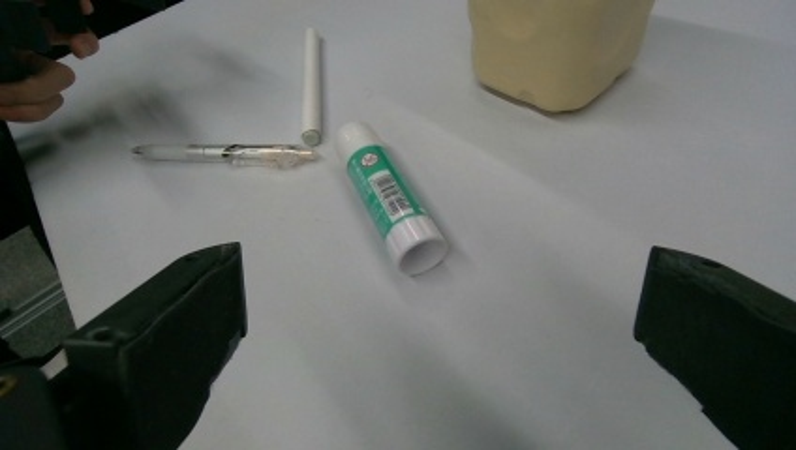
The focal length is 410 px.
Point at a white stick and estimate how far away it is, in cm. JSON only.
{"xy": [310, 115], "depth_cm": 27.3}
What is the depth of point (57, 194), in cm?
29.5
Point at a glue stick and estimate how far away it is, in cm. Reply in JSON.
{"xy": [415, 242], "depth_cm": 17.6}
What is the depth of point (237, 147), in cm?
26.6
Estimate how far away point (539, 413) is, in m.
0.146
